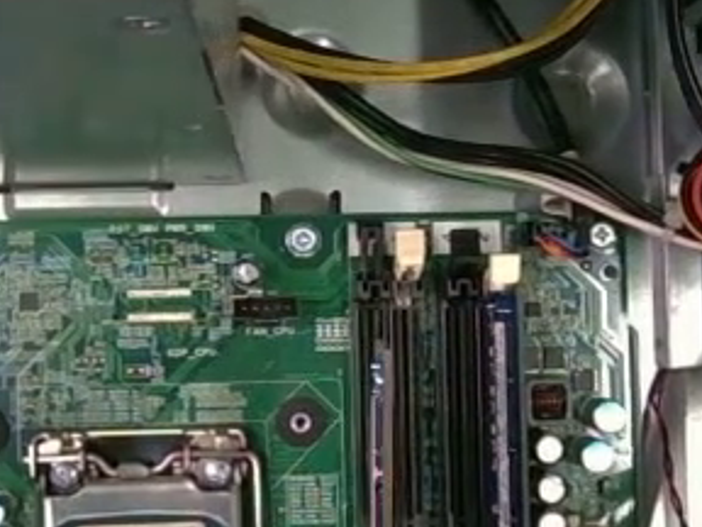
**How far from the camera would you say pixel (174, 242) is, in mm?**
about 230 millimeters

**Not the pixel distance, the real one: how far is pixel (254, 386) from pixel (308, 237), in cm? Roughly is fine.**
about 4 centimeters

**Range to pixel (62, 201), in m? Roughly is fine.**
about 0.23 meters

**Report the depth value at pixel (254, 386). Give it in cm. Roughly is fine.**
about 23 centimeters

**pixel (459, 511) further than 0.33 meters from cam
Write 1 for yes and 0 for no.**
0

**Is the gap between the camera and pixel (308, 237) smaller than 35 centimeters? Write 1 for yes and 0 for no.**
1

